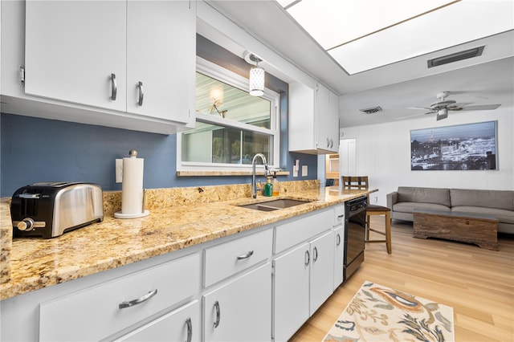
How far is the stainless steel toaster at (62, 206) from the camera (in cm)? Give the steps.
Edge pixels: (9, 209), (103, 209)
Physical span ≈ 31.5 cm
Span in pixels = 103 − 9 = 94 px
Focal length ≈ 220 px
Depth = focal length × physical span / span in pixels = 220 × 31.5 / 94 = 73.7 cm
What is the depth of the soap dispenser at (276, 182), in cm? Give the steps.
Edge pixels: (276, 171), (276, 196)
Physical span ≈ 24.1 cm
Span in pixels = 196 − 171 = 25 px
Depth = focal length × physical span / span in pixels = 220 × 24.1 / 25 = 212.1 cm
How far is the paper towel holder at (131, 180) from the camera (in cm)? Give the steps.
Edge pixels: (130, 150), (137, 218)
Physical span ≈ 34.4 cm
Span in pixels = √((137 − 130)² + (218 − 150)²) = 68 px
Depth = focal length × physical span / span in pixels = 220 × 34.4 / 68 = 111.3 cm
